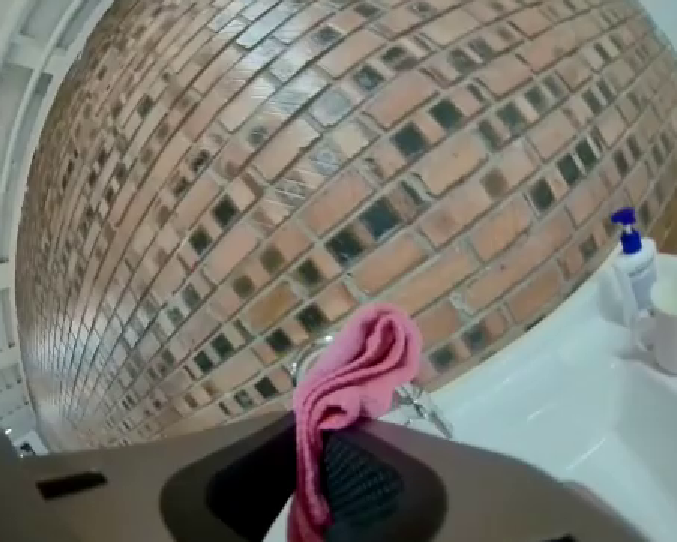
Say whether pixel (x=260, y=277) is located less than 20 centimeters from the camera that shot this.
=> No.
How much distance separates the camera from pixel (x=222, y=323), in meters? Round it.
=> Around 0.40 meters.
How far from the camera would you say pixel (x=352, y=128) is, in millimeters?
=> Around 325 millimeters.
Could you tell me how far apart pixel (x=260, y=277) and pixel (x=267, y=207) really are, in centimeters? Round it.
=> Around 12 centimeters.
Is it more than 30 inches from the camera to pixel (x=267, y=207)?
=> No.
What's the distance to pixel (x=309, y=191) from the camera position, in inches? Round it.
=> Around 14 inches.
